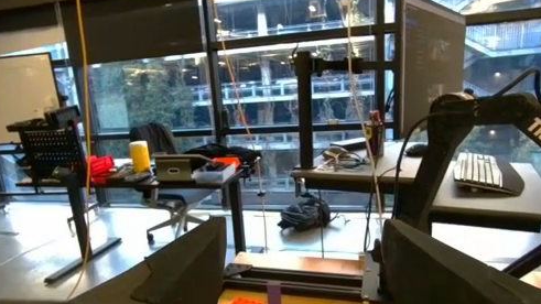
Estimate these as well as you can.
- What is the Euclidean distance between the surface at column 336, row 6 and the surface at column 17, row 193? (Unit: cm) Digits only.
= 413.6
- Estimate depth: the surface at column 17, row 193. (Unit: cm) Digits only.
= 417.9
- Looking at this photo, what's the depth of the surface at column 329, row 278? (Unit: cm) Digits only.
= 79.3
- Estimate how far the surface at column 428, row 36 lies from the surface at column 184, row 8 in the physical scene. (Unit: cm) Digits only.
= 302.8
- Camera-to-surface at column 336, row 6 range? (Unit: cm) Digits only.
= 333.4
